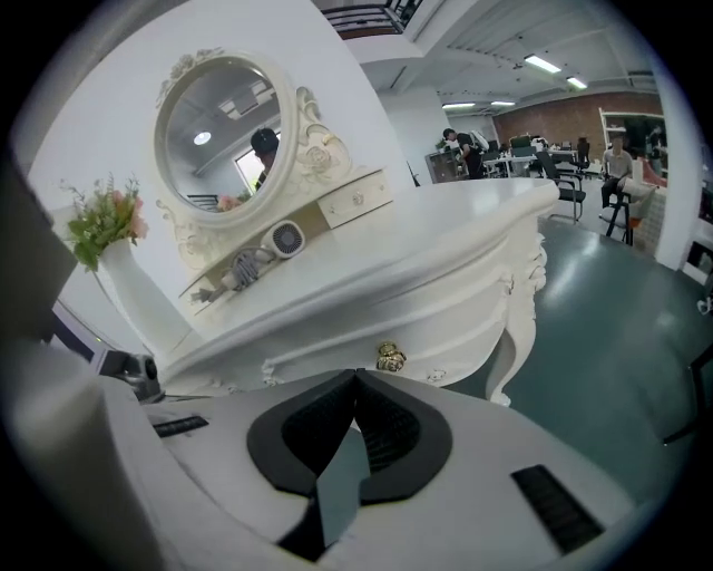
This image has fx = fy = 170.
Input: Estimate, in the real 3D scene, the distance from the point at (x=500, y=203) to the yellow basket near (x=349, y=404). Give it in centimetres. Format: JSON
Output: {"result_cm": null}
Input: Less than 40 centimetres from the camera: is that where the point at (x=322, y=253) is? Format: JSON
Output: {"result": true}
Input: Locate any drawer with one point. Format: JSON
Output: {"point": [418, 336]}
Input: How far away from the viewer does the point at (x=314, y=229) sit? Give it in centimetres. Format: JSON
Output: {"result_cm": 38.6}
